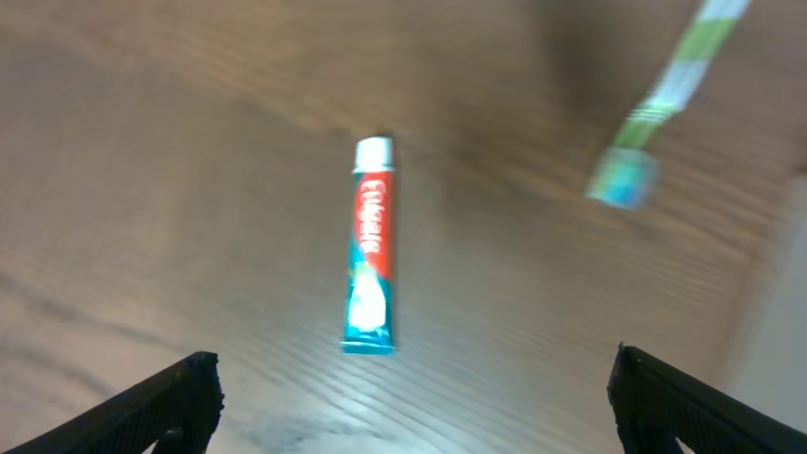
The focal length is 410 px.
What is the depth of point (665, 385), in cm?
7.6
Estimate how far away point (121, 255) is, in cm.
30.7
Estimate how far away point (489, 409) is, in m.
0.270
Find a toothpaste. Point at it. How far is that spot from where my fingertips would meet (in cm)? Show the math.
Where the fingertips would meet: at (403, 372), depth ~ 9.5 cm
Toothpaste: at (368, 314), depth ~ 27.1 cm
Forward = object depth - fingertip depth = 27.1 - 9.5 = 17.6 cm
Right of the fingertips ~ -2.4 cm
Down from the fingertips ~ 2.4 cm
Distance = sqrt(forward**2 + right**2 + down**2) = sqrt(17.6**2 + (-2.4)**2 + 2.4**2) = 17.9 cm
